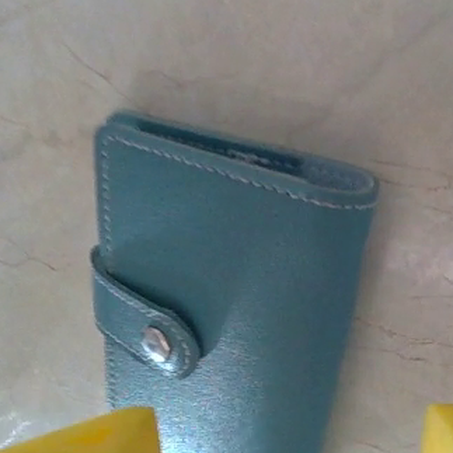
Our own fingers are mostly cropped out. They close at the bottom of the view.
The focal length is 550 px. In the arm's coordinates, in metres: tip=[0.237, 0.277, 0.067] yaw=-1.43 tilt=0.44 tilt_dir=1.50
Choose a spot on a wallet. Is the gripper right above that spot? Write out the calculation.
Wallet: at (227, 253)
Going straight down, the gripper lands at: (376, 296)
Gap right in the image ≈ -0.030 m
Gap up in the image ≈ 0.014 m
Image right, in the arm's axes = (cos(yaw), sin(yaw)) = (cos(-1.43), sin(-1.43)) = (0.140, -0.990)
Image up, in the arm's axes = (-sin(yaw), cos(yaw)) = (0.990, 0.140)
Move = gap right × image right + gap up × image up = -0.030 × (0.140, -0.990) + 0.014 × (0.990, 0.140) = (0.010, 0.032) m
Goal = tip + move = (0.237, 0.277) + (0.010, 0.032) = (0.247, 0.309) m
Length of the move = √(0.010² + 0.032²) = 0.034 m
Lined up (within 0.02 m)? 0.034 ≥ 0.02, so no
